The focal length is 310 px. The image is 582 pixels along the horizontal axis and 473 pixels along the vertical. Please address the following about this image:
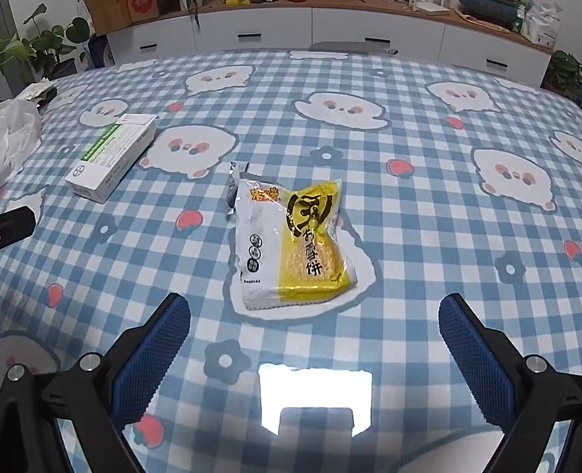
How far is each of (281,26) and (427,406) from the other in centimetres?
140.5

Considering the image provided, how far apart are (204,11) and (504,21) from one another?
139.6cm

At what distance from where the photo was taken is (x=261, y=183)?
0.240m

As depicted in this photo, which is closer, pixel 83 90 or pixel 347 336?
pixel 347 336

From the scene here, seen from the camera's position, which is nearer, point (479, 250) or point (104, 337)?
point (104, 337)

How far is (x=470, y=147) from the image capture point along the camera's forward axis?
0.915 ft

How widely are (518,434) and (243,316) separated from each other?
175 mm

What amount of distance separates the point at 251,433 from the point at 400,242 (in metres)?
0.167

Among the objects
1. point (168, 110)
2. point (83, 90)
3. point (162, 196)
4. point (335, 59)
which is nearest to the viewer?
point (162, 196)

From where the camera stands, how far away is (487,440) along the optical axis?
133mm

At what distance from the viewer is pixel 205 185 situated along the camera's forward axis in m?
0.267

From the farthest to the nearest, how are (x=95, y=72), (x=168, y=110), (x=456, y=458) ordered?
(x=95, y=72) > (x=168, y=110) > (x=456, y=458)

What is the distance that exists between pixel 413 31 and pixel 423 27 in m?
0.049

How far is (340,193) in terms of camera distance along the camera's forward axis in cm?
23.3

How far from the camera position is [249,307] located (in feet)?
0.652

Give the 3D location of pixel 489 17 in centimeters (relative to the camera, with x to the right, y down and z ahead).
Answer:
(88.1, -98.1, 92.4)

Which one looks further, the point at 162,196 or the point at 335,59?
the point at 335,59

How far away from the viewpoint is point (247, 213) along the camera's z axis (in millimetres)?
226

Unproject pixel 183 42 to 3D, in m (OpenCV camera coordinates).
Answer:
(-0.552, -0.930, 1.242)

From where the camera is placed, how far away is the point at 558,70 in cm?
94.2

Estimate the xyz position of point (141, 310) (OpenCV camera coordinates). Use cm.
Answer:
(-10.9, 5.4, 20.3)

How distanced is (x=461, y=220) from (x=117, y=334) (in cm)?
28.1

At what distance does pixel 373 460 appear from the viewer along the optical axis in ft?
0.457
